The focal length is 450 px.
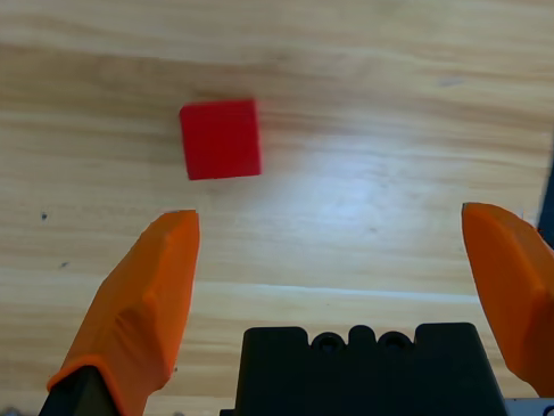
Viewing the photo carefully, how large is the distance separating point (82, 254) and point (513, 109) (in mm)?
294

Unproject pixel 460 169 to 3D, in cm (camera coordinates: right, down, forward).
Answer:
(12.0, -2.5, 28.6)

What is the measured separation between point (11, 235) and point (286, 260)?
176 millimetres

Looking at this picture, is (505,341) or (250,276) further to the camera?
(250,276)

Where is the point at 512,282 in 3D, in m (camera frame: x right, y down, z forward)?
(0.056, 0.018, 0.104)

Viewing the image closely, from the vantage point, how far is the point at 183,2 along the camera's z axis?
0.843 ft

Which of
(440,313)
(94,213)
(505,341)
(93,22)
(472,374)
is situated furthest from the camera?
(440,313)

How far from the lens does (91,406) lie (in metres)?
0.080

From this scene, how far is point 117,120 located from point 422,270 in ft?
0.727

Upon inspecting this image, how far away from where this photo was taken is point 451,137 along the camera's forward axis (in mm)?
280

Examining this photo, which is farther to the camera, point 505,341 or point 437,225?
point 437,225

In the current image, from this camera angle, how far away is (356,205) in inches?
11.50

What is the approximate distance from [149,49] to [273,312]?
0.612 feet

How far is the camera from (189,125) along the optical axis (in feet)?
0.780

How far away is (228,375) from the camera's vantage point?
32.5cm

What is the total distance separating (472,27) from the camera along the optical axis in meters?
0.262

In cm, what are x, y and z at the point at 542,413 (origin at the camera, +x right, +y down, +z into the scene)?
(4.1, 3.2, 6.7)

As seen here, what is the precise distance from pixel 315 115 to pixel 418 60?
0.233ft

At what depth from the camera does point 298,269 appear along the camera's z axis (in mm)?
304

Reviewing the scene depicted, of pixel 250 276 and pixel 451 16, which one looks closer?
pixel 451 16

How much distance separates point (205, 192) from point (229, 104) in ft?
0.226

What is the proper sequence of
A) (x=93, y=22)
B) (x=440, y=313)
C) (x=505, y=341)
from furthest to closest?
(x=440, y=313) → (x=93, y=22) → (x=505, y=341)

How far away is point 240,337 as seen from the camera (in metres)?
0.317
